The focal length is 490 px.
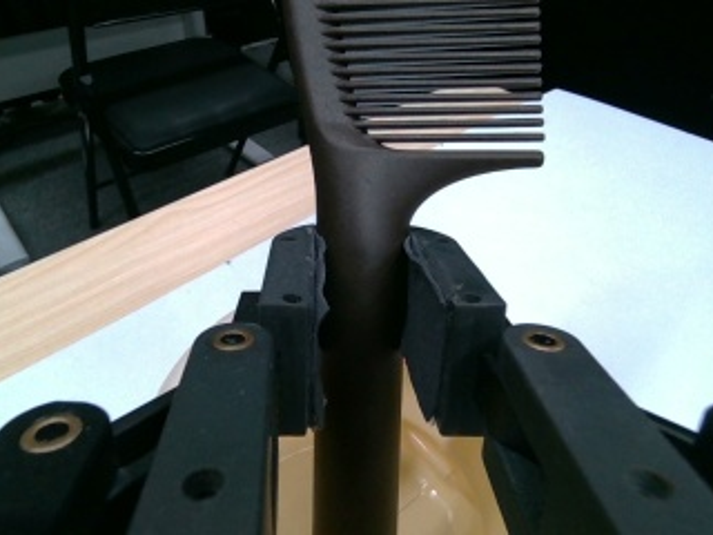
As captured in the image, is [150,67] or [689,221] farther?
[150,67]

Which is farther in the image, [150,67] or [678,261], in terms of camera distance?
[150,67]

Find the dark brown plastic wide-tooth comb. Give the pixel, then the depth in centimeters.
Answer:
(379, 168), 9.8 centimeters

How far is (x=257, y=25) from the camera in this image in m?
2.159

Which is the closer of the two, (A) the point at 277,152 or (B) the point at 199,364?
(B) the point at 199,364

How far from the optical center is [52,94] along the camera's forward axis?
5.447 feet

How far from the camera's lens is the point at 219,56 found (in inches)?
42.50

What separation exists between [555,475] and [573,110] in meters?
0.474

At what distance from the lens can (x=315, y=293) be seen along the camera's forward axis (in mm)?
86

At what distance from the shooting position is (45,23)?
1.295 meters

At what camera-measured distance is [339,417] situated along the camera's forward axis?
0.341ft

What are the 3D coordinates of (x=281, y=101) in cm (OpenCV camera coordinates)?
(-15.1, -33.4, 96.6)

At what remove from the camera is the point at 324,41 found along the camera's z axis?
10.1cm

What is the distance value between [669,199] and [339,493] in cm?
35.6

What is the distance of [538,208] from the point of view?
340 millimetres

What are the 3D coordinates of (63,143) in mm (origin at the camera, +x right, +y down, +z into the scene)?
(-1007, -425, 1595)

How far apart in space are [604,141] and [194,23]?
1175 millimetres

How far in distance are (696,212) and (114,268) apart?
395mm
